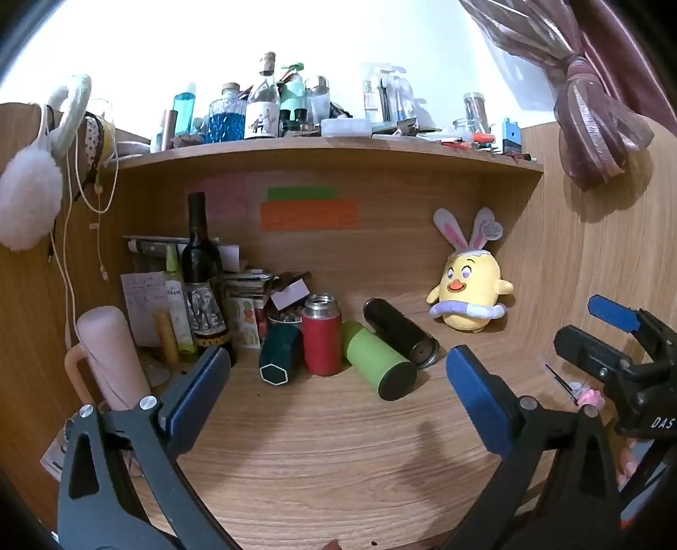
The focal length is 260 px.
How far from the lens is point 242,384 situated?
36.7 centimetres

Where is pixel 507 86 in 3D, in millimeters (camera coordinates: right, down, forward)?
(434, -483, 429)

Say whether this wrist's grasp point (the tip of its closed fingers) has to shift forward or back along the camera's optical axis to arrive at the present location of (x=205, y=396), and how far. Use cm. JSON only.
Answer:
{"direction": "back", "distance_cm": 5.5}

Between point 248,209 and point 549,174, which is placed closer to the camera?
point 549,174

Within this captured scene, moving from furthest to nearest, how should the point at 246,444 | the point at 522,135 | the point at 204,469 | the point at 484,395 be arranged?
the point at 522,135 > the point at 246,444 > the point at 204,469 > the point at 484,395

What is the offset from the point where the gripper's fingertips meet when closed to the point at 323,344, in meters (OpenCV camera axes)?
(-0.022, 0.072, 0.249)

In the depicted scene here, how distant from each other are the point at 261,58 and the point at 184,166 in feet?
0.705

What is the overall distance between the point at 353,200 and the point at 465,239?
30.1cm

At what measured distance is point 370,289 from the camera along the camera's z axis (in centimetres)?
60.1

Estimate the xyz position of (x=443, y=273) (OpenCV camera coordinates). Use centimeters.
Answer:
(24.4, -0.1, 56.9)

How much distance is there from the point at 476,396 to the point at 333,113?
1.564 feet

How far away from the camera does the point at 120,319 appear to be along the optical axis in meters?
0.252

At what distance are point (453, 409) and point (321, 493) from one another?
0.705 feet

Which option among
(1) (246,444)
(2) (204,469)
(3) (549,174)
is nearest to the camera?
(2) (204,469)

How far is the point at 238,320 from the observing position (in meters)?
0.455

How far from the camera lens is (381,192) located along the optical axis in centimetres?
54.3

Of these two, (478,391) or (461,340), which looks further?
(461,340)

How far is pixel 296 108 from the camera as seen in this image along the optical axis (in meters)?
0.396

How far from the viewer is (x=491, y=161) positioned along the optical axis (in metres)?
0.335

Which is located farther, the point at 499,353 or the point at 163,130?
the point at 499,353

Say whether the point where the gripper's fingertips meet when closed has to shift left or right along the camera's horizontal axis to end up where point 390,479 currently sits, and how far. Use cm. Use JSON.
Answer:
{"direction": "right", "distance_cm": 5.5}

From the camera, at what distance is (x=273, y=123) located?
1.051ft

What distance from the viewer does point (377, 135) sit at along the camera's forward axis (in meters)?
0.318

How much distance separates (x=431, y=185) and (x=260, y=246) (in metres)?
0.411

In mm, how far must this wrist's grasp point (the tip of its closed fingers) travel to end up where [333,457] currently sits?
208

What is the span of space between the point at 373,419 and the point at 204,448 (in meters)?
0.223

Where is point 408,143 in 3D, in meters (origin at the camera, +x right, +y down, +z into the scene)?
(0.096, -0.178, 0.315)
